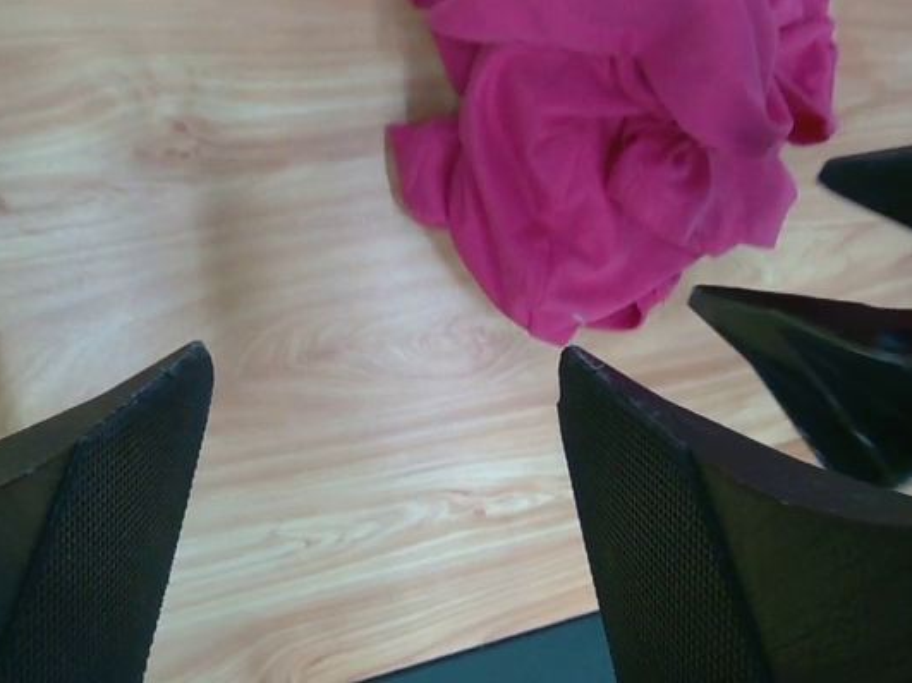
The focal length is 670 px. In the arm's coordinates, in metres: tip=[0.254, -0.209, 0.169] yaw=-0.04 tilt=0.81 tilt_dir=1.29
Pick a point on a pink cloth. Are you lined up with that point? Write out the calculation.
Pink cloth: pixel (629, 9)
Going straight down, the gripper lands at: (300, 292)
Gap right in the image ≈ 0.096 m
Gap up in the image ≈ 0.102 m
Image right, in the arm's axes = (cos(yaw), sin(yaw)) = (cos(-0.04), sin(-0.04)) = (0.999, -0.040)
Image up, in the arm's axes = (-sin(yaw), cos(yaw)) = (0.040, 0.999)
Move = gap right × image right + gap up × image up = 0.096 × (0.999, -0.040) + 0.102 × (0.040, 0.999) = (0.100, 0.098) m
Target = tip + move = (0.254, -0.209) + (0.100, 0.098) = (0.354, -0.111) m
Distance to move = √(0.100² + 0.098²) = 0.140 m
Lined up (within 0.02 m)? 0.140 ≥ 0.02, so no
